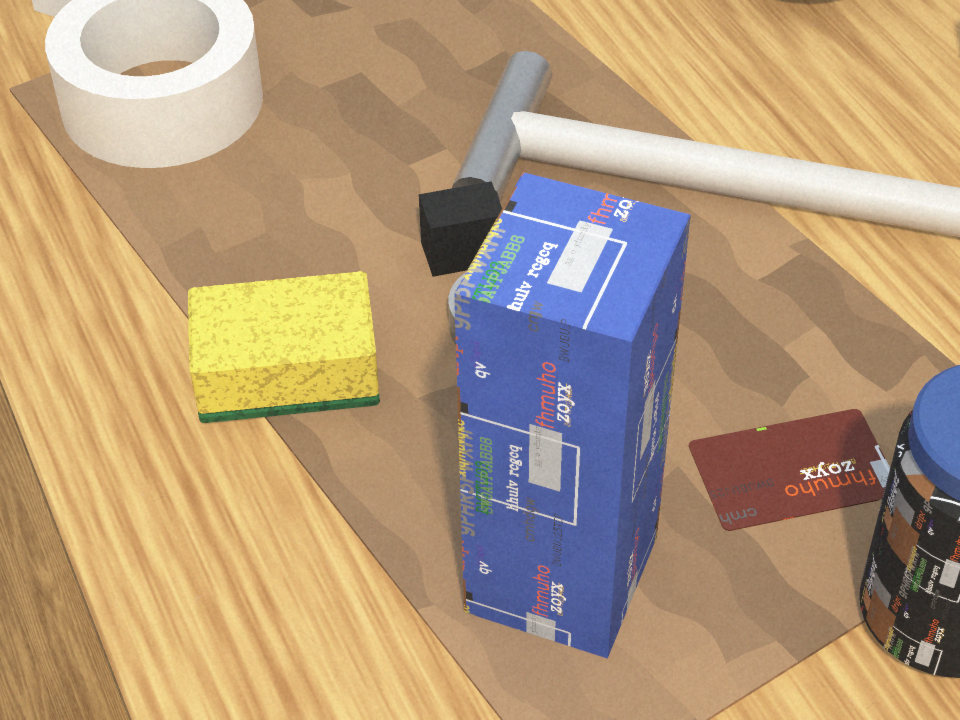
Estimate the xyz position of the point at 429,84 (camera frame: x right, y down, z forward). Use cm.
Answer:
(-2.9, -15.8, 100.8)

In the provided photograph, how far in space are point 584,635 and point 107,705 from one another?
97.1cm

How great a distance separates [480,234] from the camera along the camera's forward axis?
88.9 cm

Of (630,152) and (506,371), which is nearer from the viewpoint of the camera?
(506,371)

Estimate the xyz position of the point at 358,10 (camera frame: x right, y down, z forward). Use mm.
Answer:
(-73, -210, 1057)

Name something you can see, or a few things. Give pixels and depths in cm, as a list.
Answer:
- sponge (282, 347): 81.7 cm

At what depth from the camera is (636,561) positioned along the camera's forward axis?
74.8 centimetres

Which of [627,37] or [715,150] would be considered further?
[627,37]

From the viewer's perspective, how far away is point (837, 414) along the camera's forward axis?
0.83 m

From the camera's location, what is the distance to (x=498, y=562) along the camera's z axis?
2.377 ft

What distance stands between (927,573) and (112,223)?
471mm

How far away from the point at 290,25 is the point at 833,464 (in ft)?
1.44

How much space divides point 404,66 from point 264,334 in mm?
259

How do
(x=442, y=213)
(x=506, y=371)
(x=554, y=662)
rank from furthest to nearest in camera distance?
1. (x=442, y=213)
2. (x=554, y=662)
3. (x=506, y=371)

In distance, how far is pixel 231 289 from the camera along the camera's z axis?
0.84 metres

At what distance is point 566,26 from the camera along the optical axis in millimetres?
1048

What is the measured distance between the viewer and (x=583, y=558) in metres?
0.70

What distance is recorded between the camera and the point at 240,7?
98.0 centimetres
